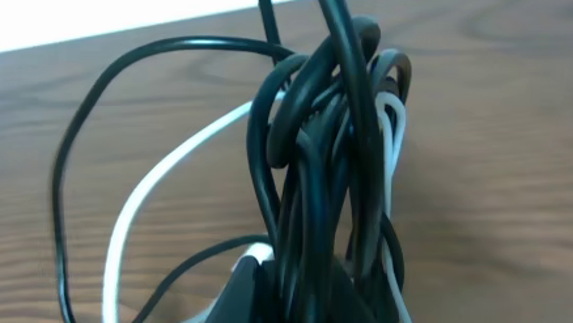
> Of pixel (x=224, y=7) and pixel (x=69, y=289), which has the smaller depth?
pixel (x=69, y=289)
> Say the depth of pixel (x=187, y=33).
497 millimeters
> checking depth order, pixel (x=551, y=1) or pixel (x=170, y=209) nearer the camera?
pixel (x=170, y=209)
